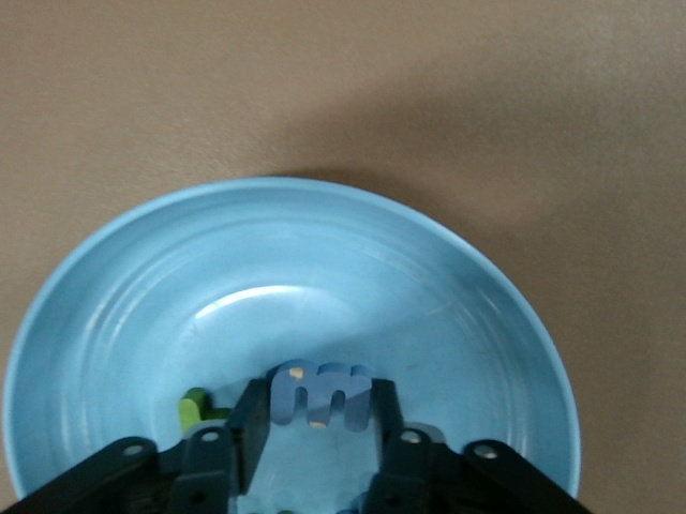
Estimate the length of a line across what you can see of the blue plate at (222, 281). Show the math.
Actual size ≈ 17.3 cm
Edge pixels: (17, 337), (547, 335)
Size in the image = √((547 - 17)² + (337 - 335)²) = 530 px
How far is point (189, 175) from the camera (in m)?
0.152
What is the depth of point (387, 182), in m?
0.147
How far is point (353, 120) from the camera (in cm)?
14.4
